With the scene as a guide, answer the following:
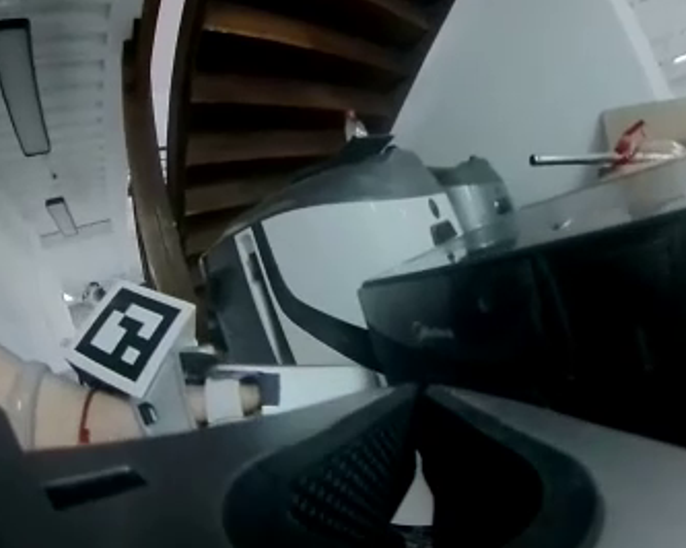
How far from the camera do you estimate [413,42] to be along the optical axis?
1468mm

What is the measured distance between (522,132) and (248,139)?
1389 millimetres

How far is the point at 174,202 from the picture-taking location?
1427 mm

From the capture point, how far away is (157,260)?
4.647 ft

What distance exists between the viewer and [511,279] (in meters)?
0.18

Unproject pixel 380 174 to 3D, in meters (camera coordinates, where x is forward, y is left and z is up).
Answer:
(0.615, -0.071, 0.206)

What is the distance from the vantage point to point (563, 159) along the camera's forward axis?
721mm

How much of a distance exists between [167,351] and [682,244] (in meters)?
0.28

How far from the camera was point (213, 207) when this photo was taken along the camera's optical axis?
153.9 cm

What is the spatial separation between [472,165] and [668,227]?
1.22 metres

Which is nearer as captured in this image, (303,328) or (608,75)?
(303,328)

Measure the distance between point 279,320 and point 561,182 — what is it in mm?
1456

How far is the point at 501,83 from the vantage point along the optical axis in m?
1.27

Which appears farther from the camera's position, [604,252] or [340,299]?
[340,299]

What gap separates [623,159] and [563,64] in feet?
2.84

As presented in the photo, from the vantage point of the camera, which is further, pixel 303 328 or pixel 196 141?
pixel 196 141

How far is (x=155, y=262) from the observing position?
1412mm

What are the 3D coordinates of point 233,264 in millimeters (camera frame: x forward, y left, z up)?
(772, 268, 20)

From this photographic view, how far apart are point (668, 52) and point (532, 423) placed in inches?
197.05

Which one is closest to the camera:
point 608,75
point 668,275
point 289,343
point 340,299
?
point 668,275

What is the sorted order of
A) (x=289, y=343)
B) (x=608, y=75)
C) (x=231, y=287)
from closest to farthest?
1. (x=289, y=343)
2. (x=231, y=287)
3. (x=608, y=75)

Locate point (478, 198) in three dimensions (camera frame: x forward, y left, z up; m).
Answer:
(1.110, -0.529, 0.295)

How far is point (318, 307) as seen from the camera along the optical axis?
63.6 centimetres
